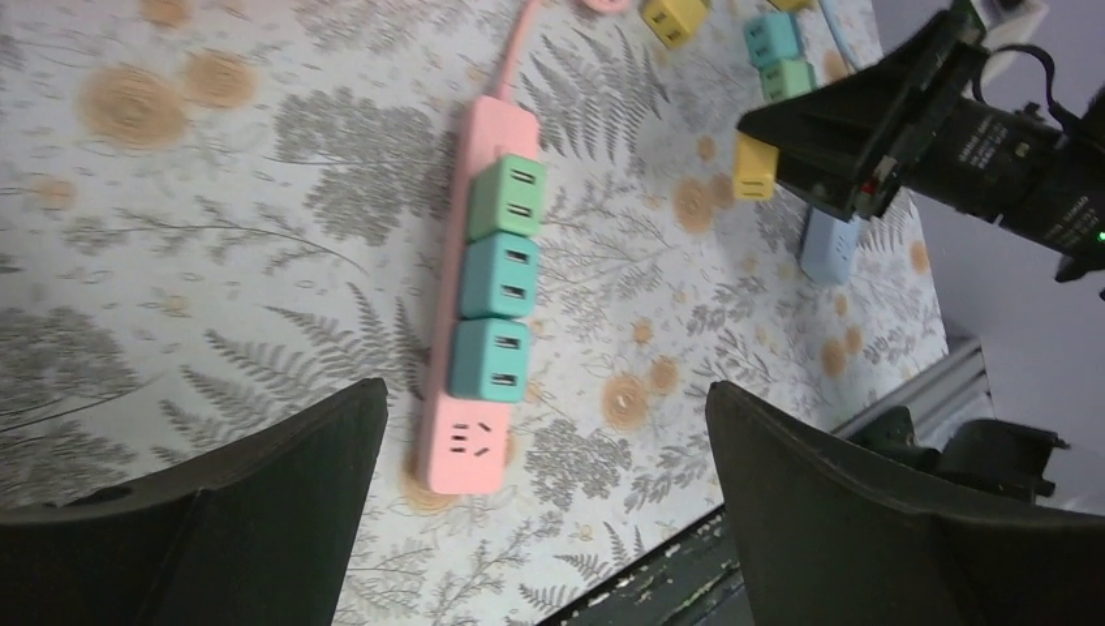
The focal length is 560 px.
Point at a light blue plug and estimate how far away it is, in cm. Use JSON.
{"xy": [830, 241], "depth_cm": 50.7}
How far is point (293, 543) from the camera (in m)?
0.10
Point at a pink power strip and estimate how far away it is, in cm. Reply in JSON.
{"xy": [461, 442], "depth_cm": 30.5}
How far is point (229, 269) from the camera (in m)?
0.28
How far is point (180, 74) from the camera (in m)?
0.27
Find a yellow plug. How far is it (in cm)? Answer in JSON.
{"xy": [757, 155], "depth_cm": 35.3}
